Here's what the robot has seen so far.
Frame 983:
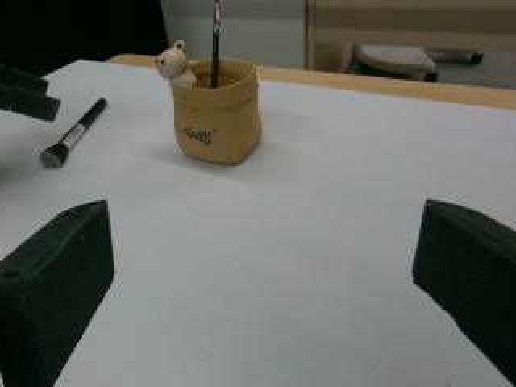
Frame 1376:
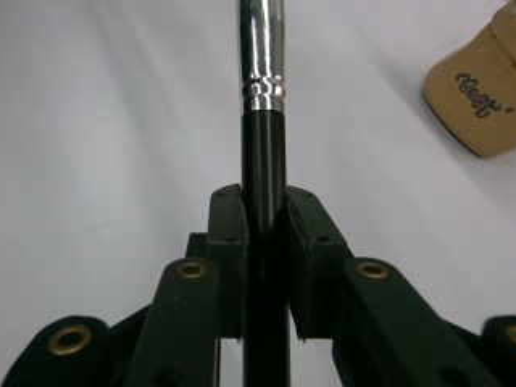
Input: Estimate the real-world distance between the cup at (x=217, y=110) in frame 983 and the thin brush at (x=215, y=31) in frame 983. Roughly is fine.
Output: about 0.09 m
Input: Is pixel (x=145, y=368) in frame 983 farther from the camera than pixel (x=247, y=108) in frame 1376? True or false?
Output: true
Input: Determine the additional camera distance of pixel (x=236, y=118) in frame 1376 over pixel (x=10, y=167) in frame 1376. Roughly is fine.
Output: about 0.05 m
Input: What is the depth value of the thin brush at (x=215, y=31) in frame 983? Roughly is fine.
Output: about 0.33 m
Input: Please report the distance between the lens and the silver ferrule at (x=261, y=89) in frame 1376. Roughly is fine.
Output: about 0.08 m
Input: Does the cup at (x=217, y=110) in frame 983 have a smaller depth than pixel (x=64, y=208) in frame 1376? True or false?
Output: false
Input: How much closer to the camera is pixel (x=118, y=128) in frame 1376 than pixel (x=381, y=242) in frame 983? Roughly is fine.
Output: 0.05 m
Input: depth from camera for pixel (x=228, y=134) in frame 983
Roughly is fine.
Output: about 0.31 m
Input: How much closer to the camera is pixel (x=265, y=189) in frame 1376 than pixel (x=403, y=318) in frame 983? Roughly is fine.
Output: 0.12 m
